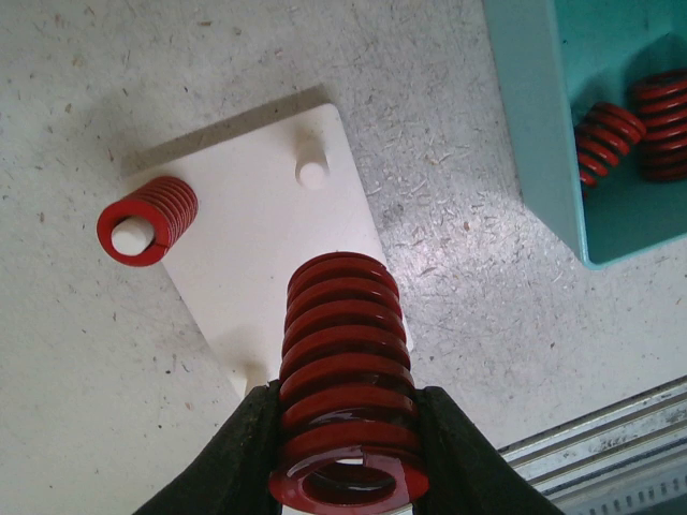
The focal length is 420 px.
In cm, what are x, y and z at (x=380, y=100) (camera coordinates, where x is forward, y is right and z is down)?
(22.3, 1.6, -8.7)

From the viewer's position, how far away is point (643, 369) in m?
0.32

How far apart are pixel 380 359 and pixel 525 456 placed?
31.9 cm

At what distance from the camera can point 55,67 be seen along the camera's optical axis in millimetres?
203

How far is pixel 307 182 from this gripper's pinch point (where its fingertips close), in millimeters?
96

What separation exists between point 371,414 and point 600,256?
16.7 centimetres

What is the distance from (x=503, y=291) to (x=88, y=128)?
26.2 cm

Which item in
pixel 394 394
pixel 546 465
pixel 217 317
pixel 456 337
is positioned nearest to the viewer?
pixel 394 394

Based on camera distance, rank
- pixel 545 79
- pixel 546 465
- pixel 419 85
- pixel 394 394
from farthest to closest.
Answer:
1. pixel 546 465
2. pixel 419 85
3. pixel 545 79
4. pixel 394 394

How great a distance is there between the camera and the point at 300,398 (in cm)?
8.4

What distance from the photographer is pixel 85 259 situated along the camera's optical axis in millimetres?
243

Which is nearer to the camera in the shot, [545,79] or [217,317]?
[545,79]

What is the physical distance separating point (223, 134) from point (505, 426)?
29.2 cm

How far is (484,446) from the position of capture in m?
0.07

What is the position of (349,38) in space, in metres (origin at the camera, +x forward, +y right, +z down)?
(0.210, 0.000, -0.114)

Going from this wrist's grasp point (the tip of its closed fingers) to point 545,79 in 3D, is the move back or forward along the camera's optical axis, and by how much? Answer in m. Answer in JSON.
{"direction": "forward", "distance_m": 0.073}

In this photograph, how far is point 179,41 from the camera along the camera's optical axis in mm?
204

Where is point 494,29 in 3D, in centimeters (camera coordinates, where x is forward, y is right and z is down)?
(20.6, 7.2, -11.6)

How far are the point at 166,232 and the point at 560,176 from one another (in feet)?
0.56

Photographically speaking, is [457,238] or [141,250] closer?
[141,250]

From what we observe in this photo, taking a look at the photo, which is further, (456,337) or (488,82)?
(456,337)

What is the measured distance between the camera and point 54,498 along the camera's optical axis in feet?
1.03

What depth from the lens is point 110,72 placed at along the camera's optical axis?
20.6cm

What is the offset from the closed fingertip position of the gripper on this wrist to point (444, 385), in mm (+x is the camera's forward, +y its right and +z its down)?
(209, 68, 56)

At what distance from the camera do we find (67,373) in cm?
27.2

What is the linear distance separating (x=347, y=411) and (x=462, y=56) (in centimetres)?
20.5

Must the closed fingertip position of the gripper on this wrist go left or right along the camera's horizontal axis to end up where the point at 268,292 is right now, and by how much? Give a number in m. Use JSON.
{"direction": "left", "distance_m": 0.048}
